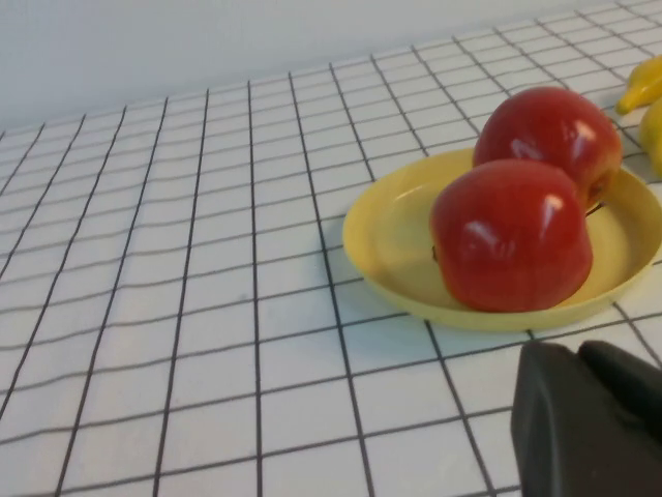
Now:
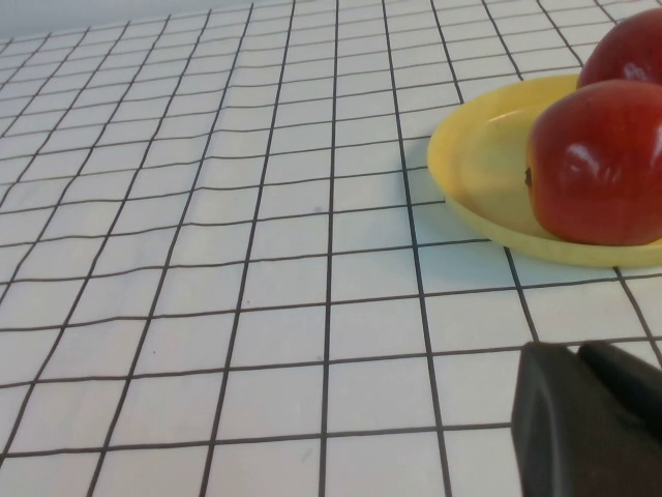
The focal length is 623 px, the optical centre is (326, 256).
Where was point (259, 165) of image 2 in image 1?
[181, 257]
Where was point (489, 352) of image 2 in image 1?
[417, 427]
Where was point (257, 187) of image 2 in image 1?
[180, 280]
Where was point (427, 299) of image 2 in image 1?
[355, 379]
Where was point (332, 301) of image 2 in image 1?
[262, 391]
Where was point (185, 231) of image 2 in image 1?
[109, 333]
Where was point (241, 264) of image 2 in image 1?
[168, 361]
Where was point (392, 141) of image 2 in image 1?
[311, 222]
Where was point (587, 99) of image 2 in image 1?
[476, 181]
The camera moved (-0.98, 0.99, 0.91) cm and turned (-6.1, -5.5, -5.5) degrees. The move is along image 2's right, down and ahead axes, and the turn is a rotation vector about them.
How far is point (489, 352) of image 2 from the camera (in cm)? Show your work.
Same point in image 1: (417, 427)
Lens distortion: small
Corrected for the turn = (417, 427) rotated by (6.1, 5.5, 5.5) degrees = (462, 370)
Disparity in x = 462 - 489 = -27 px
Pixels from centre = 462 - 326 = 136 px
Depth = (focal length * move right - pixels from centre * move ahead) / disparity = (623 * (-0.98) - 136 * 0.91) / (-27) = (-610.54 - 123.76) / (-27) = -734.3 / (-27) = 27.2 cm
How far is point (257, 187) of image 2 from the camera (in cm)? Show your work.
Same point in image 1: (180, 280)
Lens distortion: small
Corrected for the turn = (180, 280) rotated by (6.1, 5.5, 5.5) degrees = (243, 203)
Disparity in y = 203 - 187 = 16 px
Pixels from centre = 203 - 256 = -53 px
Depth = (focal length * move down - pixels from centre * move ahead) / disparity = (623 * 0.99 - (-53) * 0.91) / 16 = (616.77 - (-48.23)) / 16 = 665 / 16 = 41.6 cm
